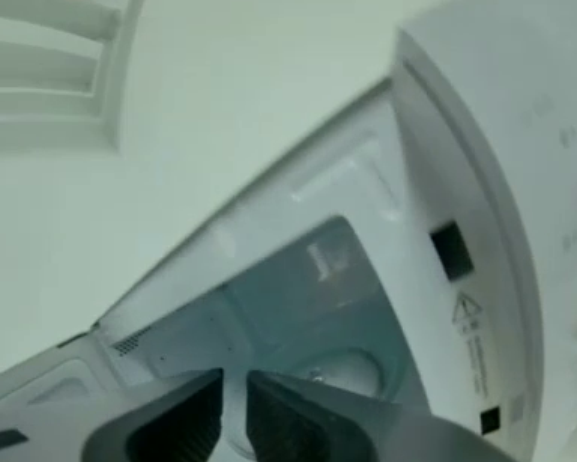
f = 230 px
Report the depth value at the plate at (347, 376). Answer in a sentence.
The z-distance from the camera to the plate at (347, 376) is 25.2 cm.

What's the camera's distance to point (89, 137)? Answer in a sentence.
Measured from the camera, point (89, 137) is 57.6 cm away.

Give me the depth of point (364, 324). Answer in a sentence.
Looking through the camera, point (364, 324) is about 33.8 cm away.

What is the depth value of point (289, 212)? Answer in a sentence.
The depth of point (289, 212) is 10.3 cm.

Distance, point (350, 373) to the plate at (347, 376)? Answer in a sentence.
Point (350, 373) and the plate at (347, 376) are 0.6 cm apart.

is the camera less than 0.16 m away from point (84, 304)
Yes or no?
no

